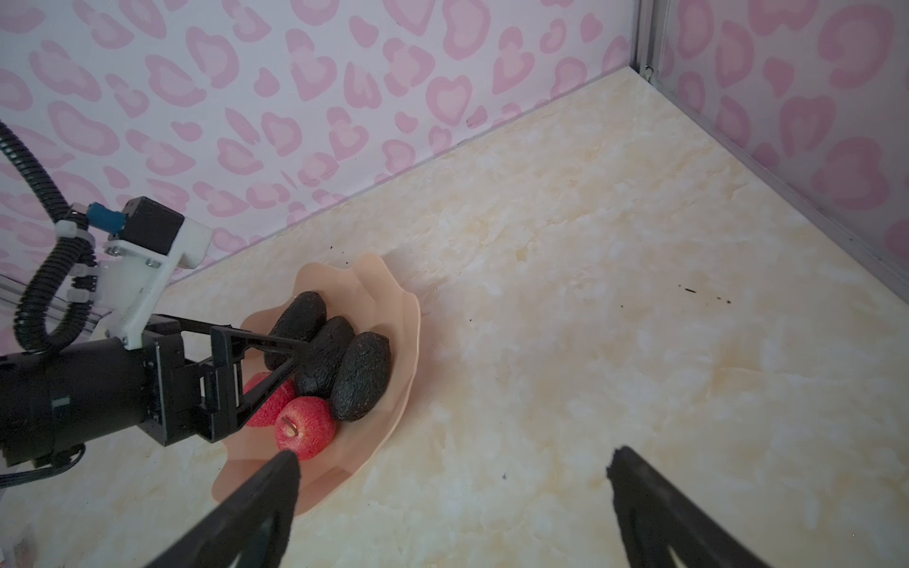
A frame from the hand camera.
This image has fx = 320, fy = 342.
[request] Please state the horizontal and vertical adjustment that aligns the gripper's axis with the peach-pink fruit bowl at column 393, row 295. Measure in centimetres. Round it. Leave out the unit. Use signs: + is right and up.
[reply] (-6, -8)
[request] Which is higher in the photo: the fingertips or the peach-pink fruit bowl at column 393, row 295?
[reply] the peach-pink fruit bowl at column 393, row 295
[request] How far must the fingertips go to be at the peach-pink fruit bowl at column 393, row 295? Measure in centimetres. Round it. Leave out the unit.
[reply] 27
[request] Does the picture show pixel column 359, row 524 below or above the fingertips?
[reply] below
